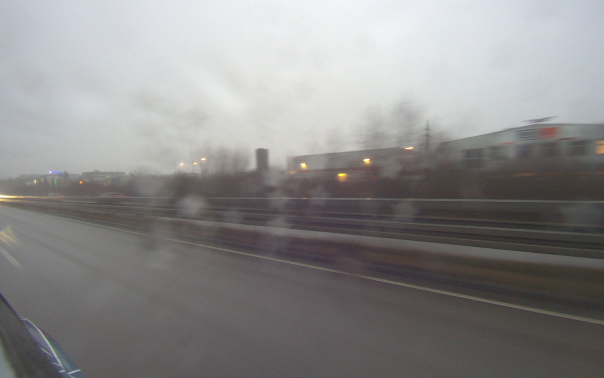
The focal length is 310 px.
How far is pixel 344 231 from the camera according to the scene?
21.6 ft

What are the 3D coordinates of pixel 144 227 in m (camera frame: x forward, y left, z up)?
(12.33, 6.01, -1.52)

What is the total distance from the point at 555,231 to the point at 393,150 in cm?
2101

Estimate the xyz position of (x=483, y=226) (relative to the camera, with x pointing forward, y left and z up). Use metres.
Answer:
(5.30, -3.15, -0.63)

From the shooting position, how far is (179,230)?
10956 millimetres

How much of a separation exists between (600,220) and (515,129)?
51.5 metres

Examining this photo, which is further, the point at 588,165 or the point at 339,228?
the point at 588,165

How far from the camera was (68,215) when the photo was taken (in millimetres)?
20066

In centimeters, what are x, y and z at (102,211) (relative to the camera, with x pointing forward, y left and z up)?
(1648, 1023, -119)

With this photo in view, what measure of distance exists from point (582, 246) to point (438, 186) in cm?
1531

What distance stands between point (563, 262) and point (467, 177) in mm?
15280

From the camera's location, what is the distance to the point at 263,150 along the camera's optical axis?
228 ft

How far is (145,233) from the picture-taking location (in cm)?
1145

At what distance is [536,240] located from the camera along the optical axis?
456cm

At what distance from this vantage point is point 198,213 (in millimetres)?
10435

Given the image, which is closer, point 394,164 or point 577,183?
point 577,183

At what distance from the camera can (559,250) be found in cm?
431

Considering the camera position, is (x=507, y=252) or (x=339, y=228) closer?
(x=507, y=252)

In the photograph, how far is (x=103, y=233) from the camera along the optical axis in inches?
436

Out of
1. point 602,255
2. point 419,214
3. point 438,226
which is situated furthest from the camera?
point 419,214

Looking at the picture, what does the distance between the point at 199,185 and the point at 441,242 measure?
37.3 meters

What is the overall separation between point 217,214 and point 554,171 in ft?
52.3

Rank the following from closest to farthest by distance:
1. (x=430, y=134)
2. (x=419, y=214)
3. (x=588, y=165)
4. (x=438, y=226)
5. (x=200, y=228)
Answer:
(x=438, y=226)
(x=419, y=214)
(x=200, y=228)
(x=588, y=165)
(x=430, y=134)
